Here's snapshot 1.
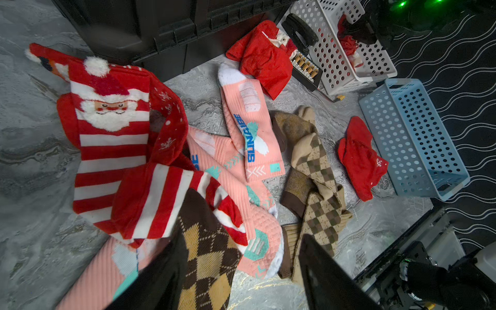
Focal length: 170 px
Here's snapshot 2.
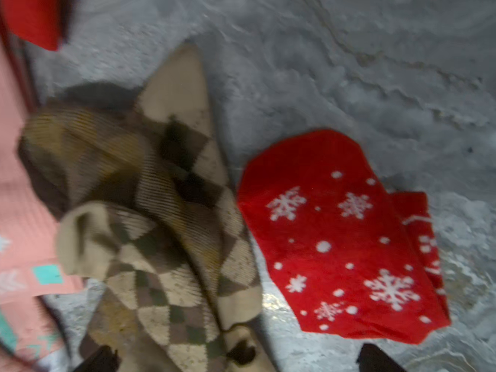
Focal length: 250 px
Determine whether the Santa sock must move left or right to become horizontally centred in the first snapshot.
left
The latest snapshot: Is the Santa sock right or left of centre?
right
